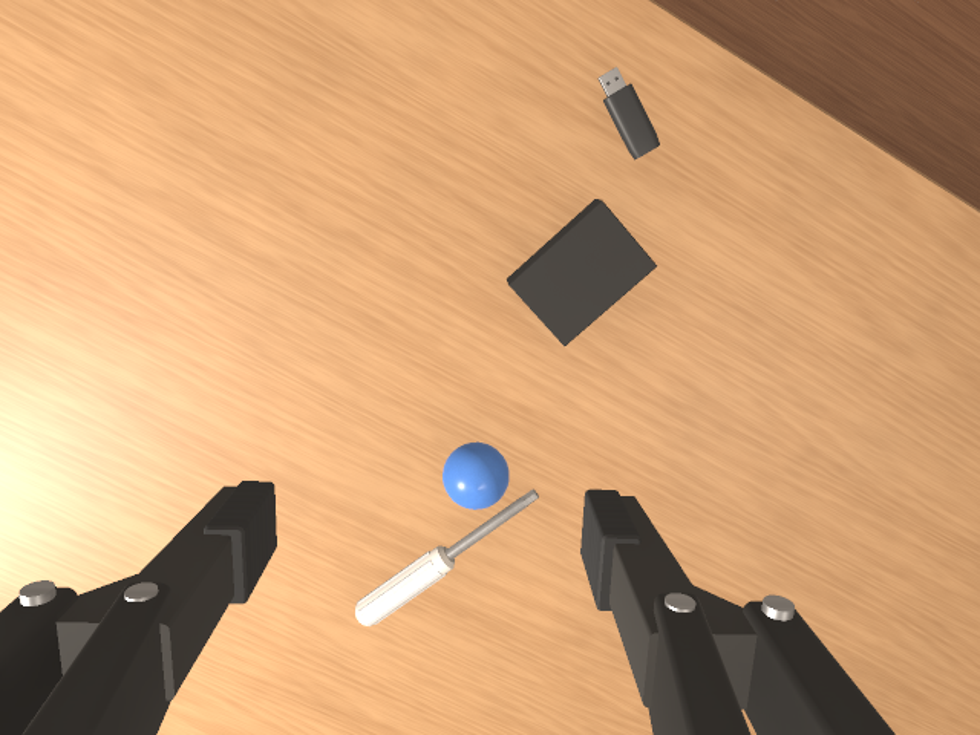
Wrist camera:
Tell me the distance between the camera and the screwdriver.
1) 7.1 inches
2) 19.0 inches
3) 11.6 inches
2
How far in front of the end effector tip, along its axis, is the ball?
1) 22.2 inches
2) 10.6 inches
2
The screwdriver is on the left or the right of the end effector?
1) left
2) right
1
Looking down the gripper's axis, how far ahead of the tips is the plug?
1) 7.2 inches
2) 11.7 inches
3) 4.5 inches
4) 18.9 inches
2
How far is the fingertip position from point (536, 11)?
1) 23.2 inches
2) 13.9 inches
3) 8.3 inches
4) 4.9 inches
2
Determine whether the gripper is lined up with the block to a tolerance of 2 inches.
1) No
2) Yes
1
